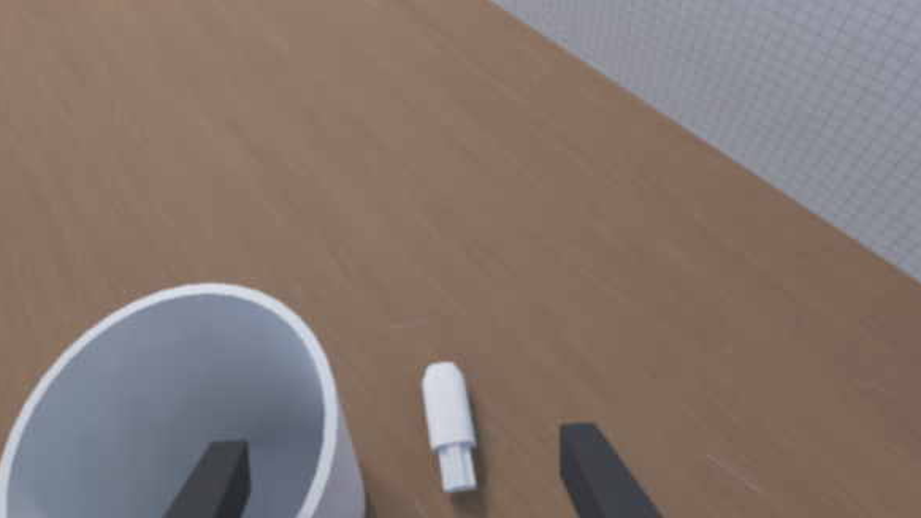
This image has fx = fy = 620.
The plug at pixel (x=449, y=425) is located 4 inches from the end effector's fingertips.
The lateral and vertical move bringing the gripper in line with pixel (x=235, y=99) is 4 inches to the left and 3 inches up.
The cup at pixel (x=156, y=426) sits 4 inches from the gripper's fingertips.
In the gripper's forward direction, the gap from the tips to pixel (x=235, y=99) measures 10 inches.
